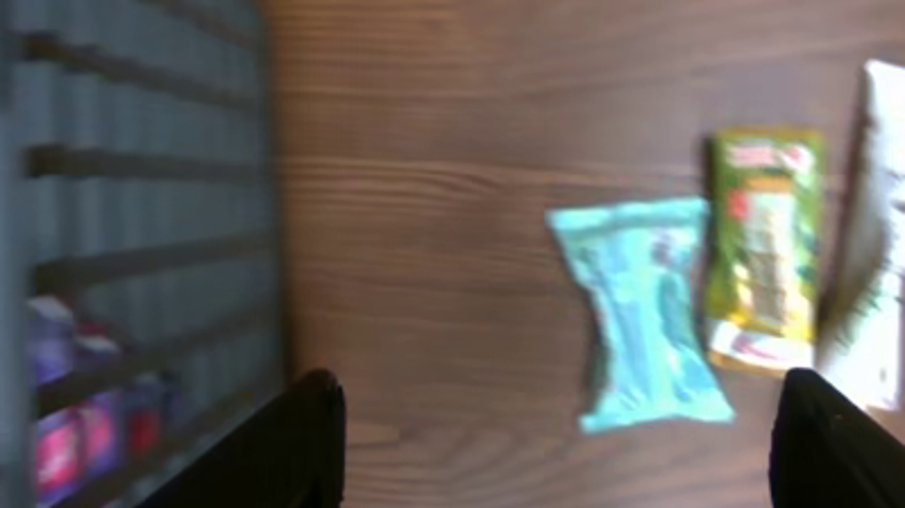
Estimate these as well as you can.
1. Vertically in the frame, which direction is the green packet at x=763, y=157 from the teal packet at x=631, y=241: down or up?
up
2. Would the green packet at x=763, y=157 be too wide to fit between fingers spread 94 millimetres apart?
no
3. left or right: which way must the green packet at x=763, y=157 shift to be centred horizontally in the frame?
left
